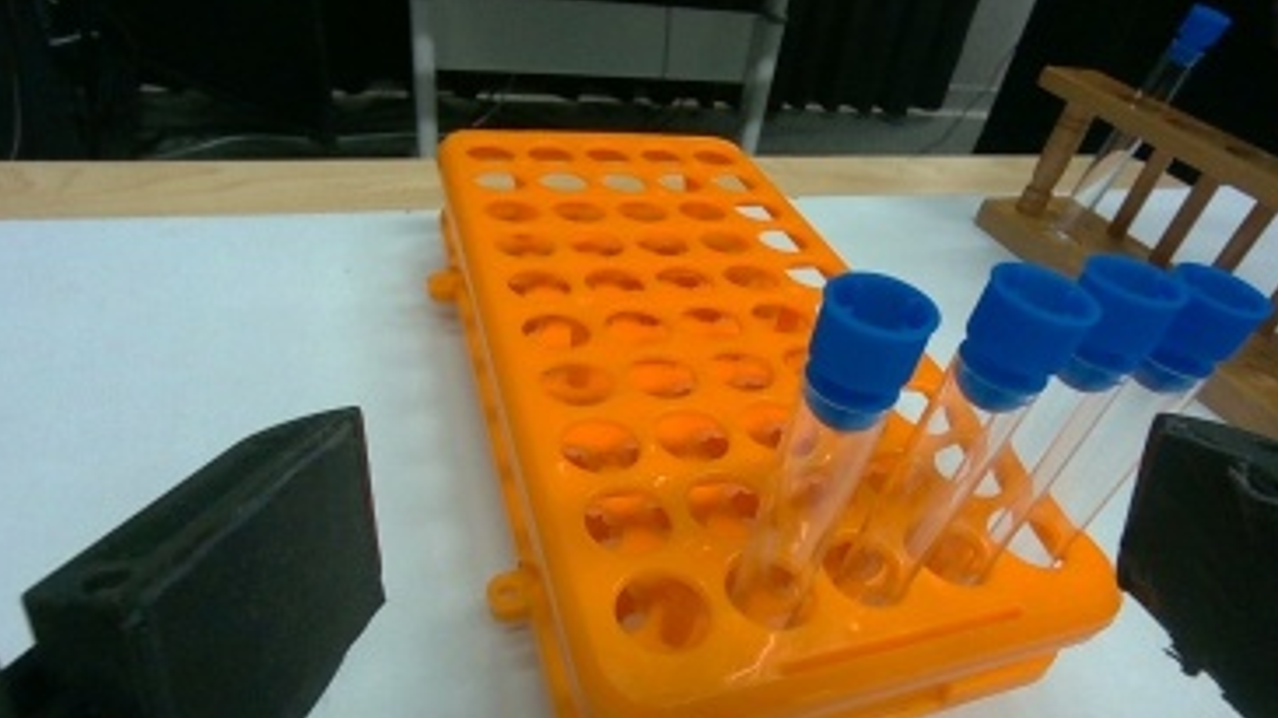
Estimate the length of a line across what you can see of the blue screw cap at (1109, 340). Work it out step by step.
True span ≈ 2.2 cm
Edges: (1088, 390), (1143, 265)
Apparent span = √((1143 - 1088)² + (390 - 265)²) = 137 px
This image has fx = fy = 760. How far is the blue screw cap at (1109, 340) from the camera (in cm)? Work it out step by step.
Distance from the camera = focal length × true span / apparent span = 760 × 2.2 / 137 = 12.2 cm
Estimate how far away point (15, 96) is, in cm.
106.5
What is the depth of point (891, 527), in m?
0.144
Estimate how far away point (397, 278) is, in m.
0.296
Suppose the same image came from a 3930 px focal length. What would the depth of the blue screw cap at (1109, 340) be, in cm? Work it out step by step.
Distance from the camera = focal length × true span / apparent span = 3930 × 2.2 / 137 = 63.1 cm
